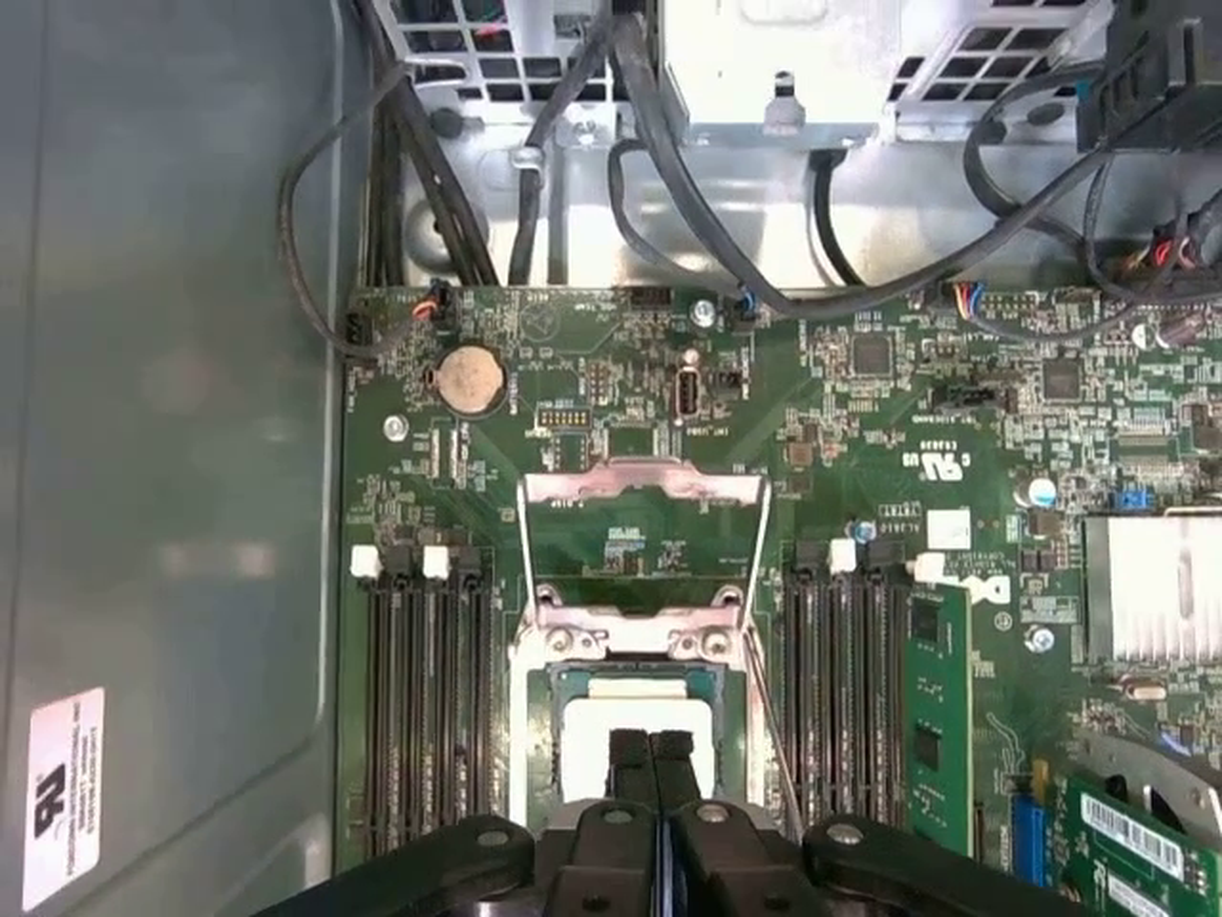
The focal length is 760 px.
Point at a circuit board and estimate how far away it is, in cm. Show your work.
Position in the image: (927, 449)
Opposite edges: (348, 575), (1085, 589)
Apparent span = sqrt((1085 - 348)^2 + (589 - 575)^2) = 737 px
Actual span: about 21.8 cm
Distance from the camera = focal length * actual span / apparent span = 760 * 21.8 / 737 = 22.5 cm
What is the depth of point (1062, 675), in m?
0.225
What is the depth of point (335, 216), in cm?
22.9
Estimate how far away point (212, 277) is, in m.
0.161
